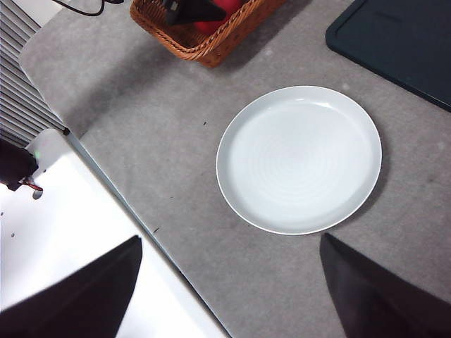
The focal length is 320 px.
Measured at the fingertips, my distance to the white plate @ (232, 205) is 9.5 inches.
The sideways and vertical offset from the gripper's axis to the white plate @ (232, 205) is 0.1 inches to the right and 3.9 inches down.
